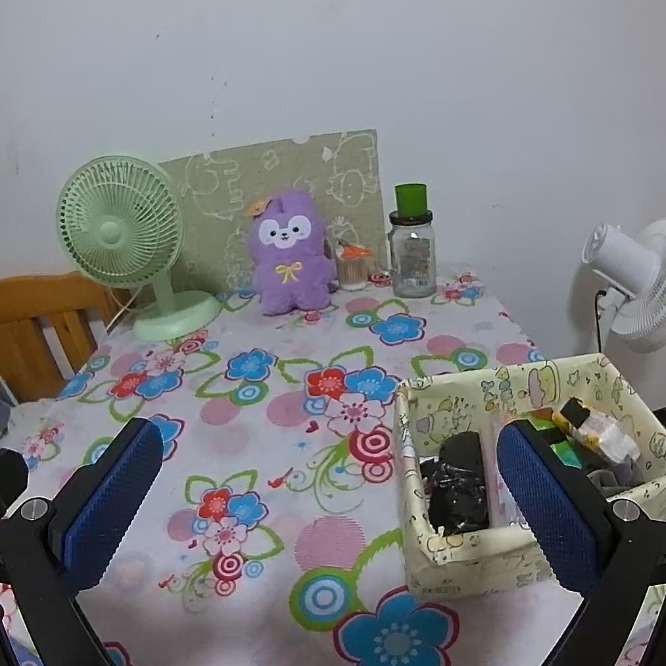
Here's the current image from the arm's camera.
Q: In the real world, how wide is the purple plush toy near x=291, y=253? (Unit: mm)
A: Around 125 mm across.
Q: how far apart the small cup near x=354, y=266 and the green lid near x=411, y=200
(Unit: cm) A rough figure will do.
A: About 16 cm, straight-line.
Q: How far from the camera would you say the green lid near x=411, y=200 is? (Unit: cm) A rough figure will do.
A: Roughly 62 cm.
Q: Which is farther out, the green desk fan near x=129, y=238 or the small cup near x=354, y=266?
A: The small cup is further.
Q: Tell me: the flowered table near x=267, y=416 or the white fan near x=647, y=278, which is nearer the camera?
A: It's the flowered table.
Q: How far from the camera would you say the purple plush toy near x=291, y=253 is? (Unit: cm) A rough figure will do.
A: It's roughly 67 cm from the lens.
